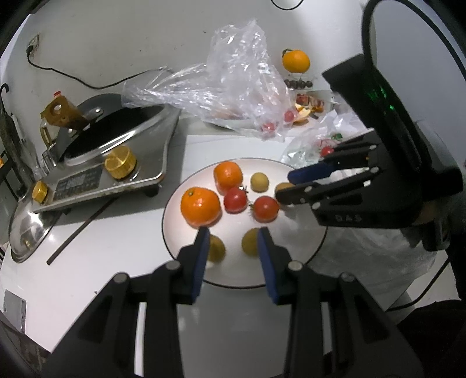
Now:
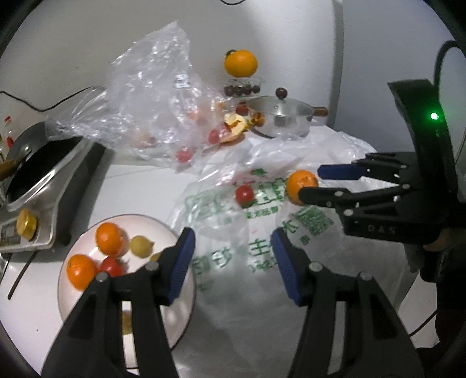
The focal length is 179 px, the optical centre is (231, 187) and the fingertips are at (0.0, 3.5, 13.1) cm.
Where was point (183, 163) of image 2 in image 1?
[270, 133]
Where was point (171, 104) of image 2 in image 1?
[256, 85]
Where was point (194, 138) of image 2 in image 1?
[277, 114]
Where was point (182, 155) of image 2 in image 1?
[268, 126]
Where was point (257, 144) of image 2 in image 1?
[338, 116]
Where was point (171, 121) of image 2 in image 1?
[257, 98]
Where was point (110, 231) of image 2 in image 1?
[232, 166]
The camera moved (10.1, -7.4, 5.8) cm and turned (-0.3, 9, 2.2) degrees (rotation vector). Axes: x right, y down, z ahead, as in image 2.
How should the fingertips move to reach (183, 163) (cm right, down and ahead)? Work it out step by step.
Match in image 1: (270, 133)
Lens distortion: small
With the camera's turn undone = (270, 133) rotated by (0.3, -9, -2.2) degrees = (239, 132)
Parallax in x = 239 - 183 = 56 px
Pixels from centre = 239 - 231 = 8 px
Depth = (focal length × move right - pixels from centre × move ahead) / parallax = (179 × 10.1 - 8 × 5.8) / 56 = (1807.9 - 46.4) / 56 = 1761.5 / 56 = 31.5 cm
Right of the camera ≈ -8.7 cm
Down from the camera ≈ -4.4 cm
Offset = (right, down, depth) - fingertips = (-8.7, -4.4, 31.5) - (0.0, 3.5, 13.1) = (-8.7, -7.9, 18.4) cm
Would closing now pinch that exact spot? no
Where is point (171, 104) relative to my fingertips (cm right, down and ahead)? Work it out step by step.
Match in image 1: (256, 85)
Lens distortion: too large to triangulate
Depth by eye ≈ 27.5 cm
Right of the camera ≈ -10.6 cm
Down from the camera ≈ -14.6 cm
Offset = (right, down, depth) - fingertips = (-10.6, -14.6, 27.5) - (0.0, 3.5, 13.1) = (-10.6, -18.1, 14.4) cm
Would closing now pinch that exact spot? no
